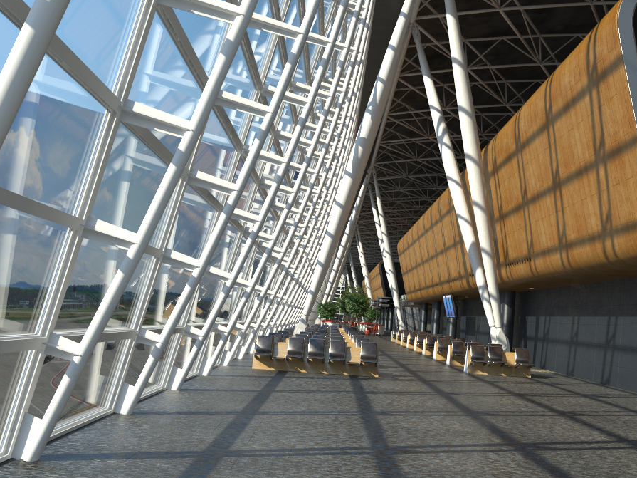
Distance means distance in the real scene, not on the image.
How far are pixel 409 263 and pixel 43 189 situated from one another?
43.2 m

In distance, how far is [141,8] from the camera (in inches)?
232

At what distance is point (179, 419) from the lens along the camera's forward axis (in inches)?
315

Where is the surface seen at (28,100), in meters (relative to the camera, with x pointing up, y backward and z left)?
(0.95, -4.48, 2.02)

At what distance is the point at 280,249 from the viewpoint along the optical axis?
1653cm

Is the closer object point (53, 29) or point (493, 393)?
point (53, 29)

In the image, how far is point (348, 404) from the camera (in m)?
10.4

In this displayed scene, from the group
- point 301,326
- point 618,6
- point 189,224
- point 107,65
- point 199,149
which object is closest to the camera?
point 107,65

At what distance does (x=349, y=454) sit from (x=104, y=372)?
3248mm

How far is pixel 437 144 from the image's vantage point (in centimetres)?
5815

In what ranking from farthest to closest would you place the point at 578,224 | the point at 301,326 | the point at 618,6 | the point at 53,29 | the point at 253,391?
the point at 301,326
the point at 578,224
the point at 618,6
the point at 253,391
the point at 53,29

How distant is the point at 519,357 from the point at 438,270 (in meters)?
17.0

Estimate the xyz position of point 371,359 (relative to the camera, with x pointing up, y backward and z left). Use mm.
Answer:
(-3080, -15896, -1374)

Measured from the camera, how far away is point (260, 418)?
848 centimetres

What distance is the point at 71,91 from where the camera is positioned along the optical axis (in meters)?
5.03

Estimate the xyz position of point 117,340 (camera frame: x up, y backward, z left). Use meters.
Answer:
(-1.22, -7.51, 2.45)

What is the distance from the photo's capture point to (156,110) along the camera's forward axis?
5.84m

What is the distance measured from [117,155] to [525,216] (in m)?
16.1

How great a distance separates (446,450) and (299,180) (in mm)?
7988

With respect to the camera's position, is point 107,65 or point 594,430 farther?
point 594,430

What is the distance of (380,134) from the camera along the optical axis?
45813mm

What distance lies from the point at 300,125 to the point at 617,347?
11.8 meters

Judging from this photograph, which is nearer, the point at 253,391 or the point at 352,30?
the point at 253,391
